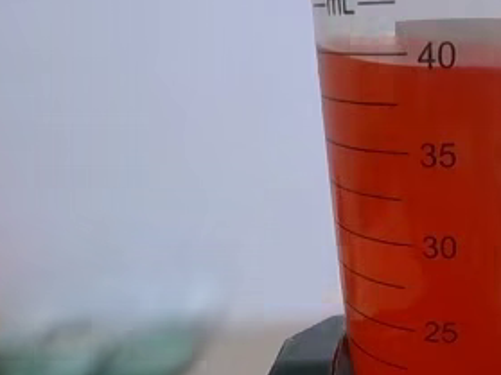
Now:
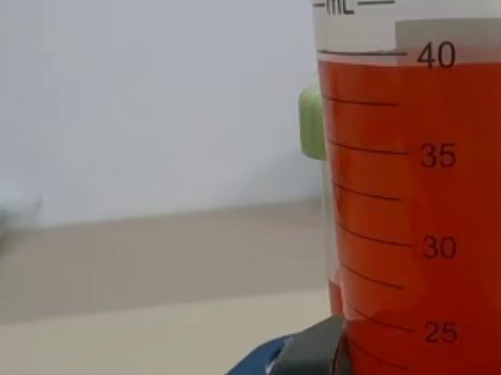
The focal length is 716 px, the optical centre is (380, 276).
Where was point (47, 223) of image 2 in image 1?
[234, 327]
